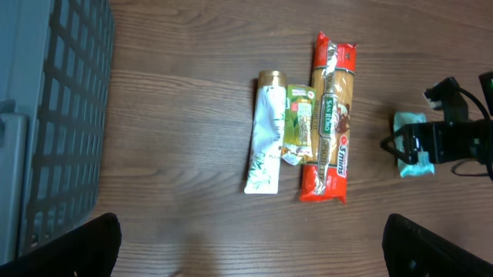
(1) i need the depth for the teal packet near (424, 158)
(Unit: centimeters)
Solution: ~43.4 cm
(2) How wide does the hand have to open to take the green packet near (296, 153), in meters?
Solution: ~0.043 m
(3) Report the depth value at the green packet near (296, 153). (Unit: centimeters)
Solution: ~42.8 cm
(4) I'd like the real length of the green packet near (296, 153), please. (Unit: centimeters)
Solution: ~13.8 cm
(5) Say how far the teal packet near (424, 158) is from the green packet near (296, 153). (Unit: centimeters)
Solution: ~22.5 cm
